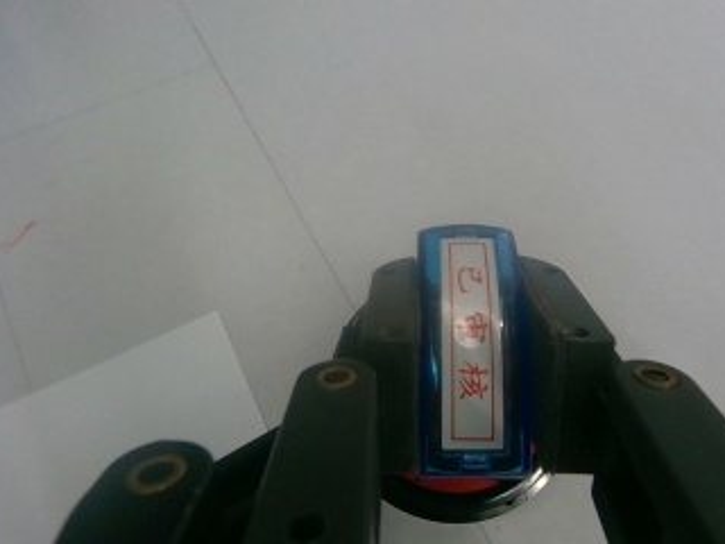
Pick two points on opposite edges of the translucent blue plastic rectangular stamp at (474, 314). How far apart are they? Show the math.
Actual size ~ 4.7 cm
Endpoints: (474, 227), (474, 474)
Size in the image = 474 - 227 = 247 px
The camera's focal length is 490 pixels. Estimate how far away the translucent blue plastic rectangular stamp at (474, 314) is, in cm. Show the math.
Depth = focal length * actual size / size in the image = 490 * 4.7 / 247 = 9.3 cm
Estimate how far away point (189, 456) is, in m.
0.06
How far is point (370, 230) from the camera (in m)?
0.17
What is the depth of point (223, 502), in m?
0.06
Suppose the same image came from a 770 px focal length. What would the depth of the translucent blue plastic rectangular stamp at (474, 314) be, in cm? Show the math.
Depth = focal length * actual size / size in the image = 770 * 4.7 / 247 = 14.7 cm
